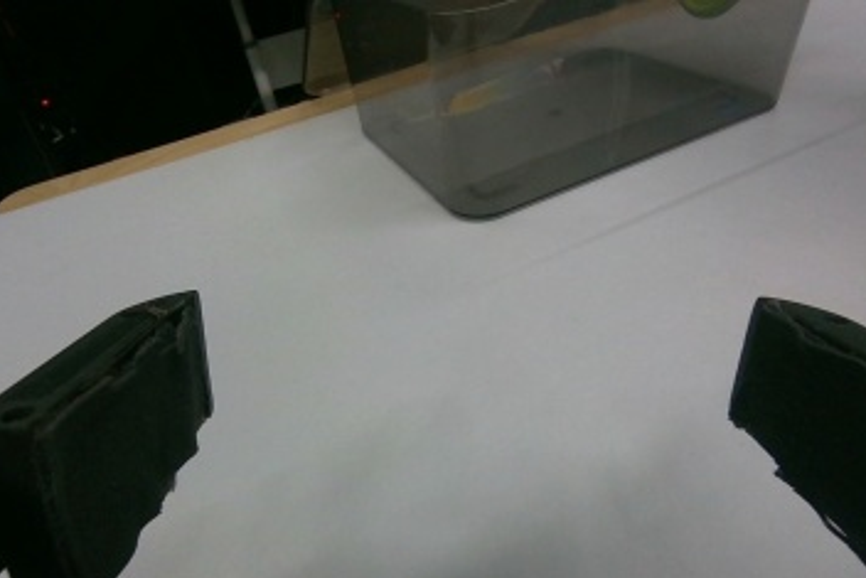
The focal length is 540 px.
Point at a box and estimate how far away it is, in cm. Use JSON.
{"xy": [522, 92], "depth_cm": 23.7}
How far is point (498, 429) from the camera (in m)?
0.18
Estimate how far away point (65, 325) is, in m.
0.26
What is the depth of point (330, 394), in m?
0.20
